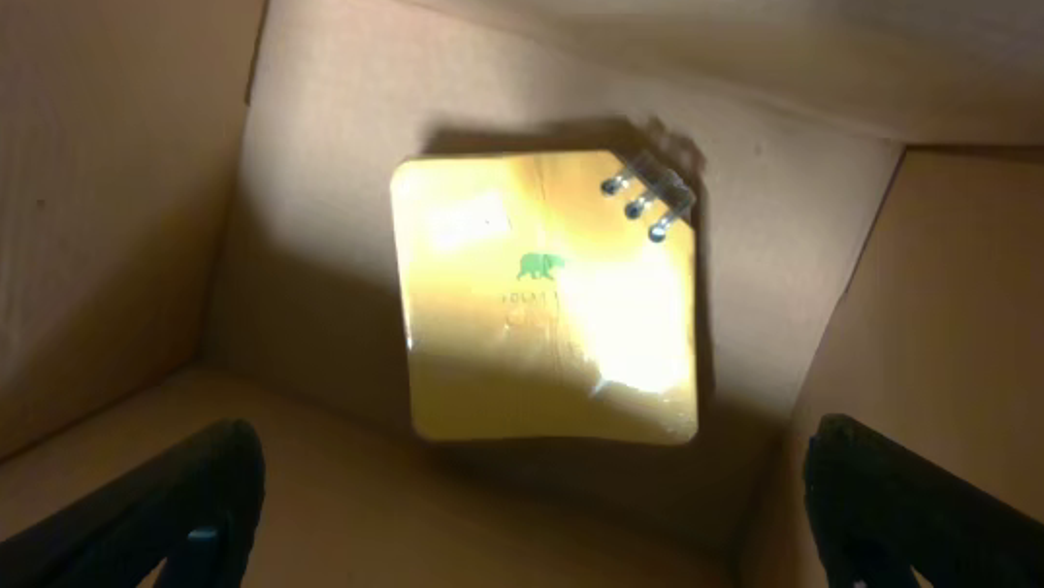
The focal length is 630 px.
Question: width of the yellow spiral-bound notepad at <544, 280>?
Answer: Maybe 79 millimetres.

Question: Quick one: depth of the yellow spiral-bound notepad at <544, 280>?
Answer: The yellow spiral-bound notepad at <544, 280> sits about 171 millimetres away.

